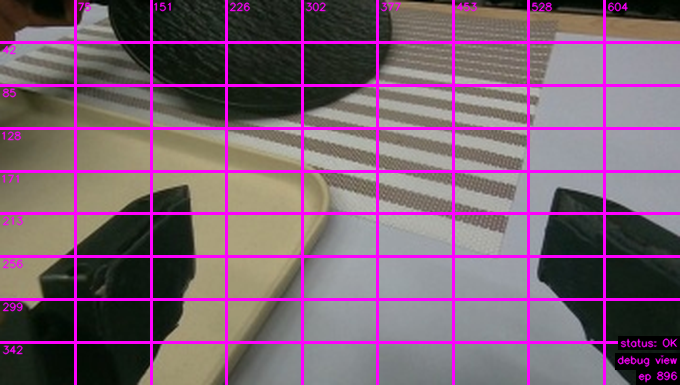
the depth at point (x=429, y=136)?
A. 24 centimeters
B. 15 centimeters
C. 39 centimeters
A
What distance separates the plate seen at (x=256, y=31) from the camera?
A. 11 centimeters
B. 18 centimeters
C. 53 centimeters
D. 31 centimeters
D
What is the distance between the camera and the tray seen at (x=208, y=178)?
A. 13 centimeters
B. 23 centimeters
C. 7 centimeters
B
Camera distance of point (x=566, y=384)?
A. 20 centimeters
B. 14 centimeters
B
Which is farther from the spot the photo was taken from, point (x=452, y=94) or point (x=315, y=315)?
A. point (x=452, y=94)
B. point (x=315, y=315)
A
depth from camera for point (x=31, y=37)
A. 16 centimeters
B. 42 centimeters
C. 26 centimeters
B
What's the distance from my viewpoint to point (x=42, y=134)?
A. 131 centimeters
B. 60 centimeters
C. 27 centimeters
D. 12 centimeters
C
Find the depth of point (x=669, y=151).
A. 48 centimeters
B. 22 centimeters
B
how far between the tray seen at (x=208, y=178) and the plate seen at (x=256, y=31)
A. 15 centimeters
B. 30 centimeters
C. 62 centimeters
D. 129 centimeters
A
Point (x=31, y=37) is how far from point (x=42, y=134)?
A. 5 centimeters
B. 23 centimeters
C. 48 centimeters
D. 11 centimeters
B
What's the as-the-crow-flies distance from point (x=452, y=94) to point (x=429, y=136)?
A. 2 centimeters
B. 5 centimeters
B
